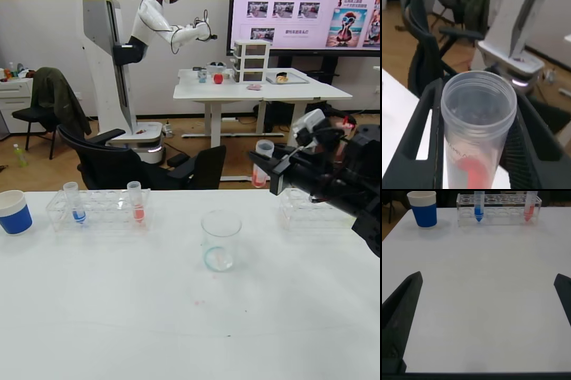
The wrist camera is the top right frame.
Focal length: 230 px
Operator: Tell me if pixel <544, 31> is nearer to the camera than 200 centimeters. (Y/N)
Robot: N
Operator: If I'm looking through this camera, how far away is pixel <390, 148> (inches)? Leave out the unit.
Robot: 14.1
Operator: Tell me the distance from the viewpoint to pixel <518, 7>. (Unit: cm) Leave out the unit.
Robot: 182.0
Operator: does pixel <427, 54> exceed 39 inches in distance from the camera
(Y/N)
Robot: N
